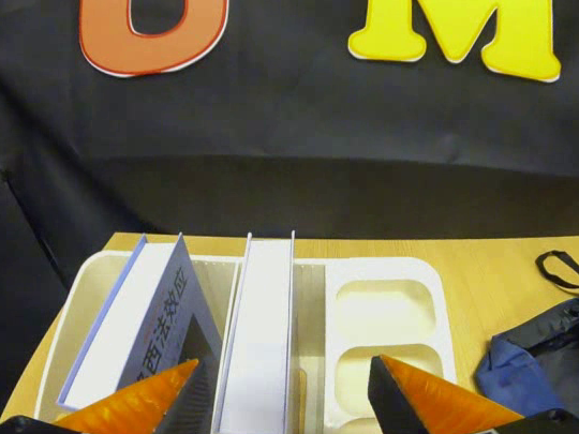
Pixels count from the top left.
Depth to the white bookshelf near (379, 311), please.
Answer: ~276 millimetres
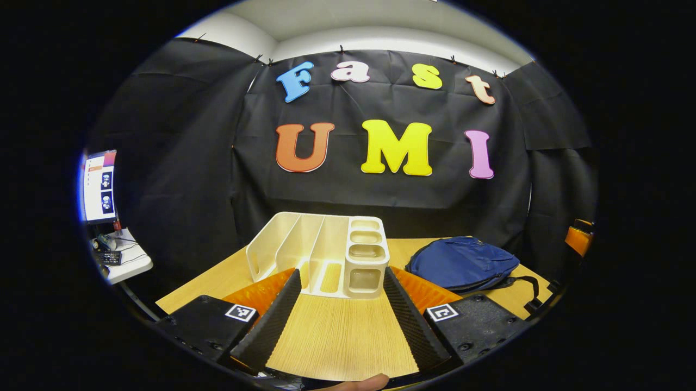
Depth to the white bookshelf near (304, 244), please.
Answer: ~552 millimetres
